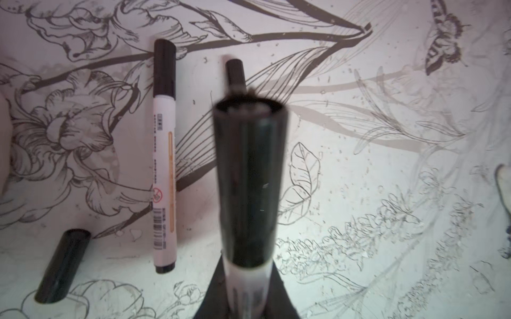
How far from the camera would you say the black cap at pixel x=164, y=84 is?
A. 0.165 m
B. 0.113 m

B.

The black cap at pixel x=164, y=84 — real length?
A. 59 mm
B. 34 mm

B.

